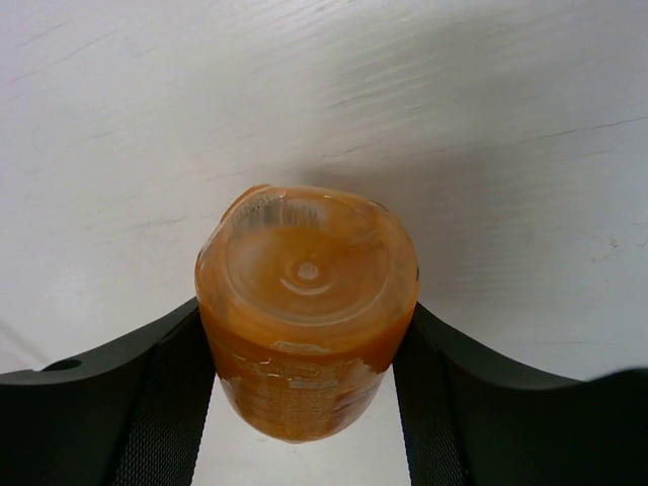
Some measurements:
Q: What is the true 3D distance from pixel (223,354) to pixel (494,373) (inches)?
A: A string stretched from pixel (223,354) to pixel (494,373) would measure 2.8 inches.
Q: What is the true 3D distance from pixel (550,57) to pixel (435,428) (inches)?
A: A string stretched from pixel (550,57) to pixel (435,428) would measure 4.6 inches.
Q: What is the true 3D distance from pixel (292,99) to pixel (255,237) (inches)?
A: A string stretched from pixel (292,99) to pixel (255,237) would measure 2.8 inches.
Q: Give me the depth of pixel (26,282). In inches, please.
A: From where the picture was taken, pixel (26,282) is about 10.6 inches away.
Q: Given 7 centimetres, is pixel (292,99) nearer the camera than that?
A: nope
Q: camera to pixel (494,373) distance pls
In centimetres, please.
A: Pixel (494,373) has a depth from the camera of 7.0 centimetres.
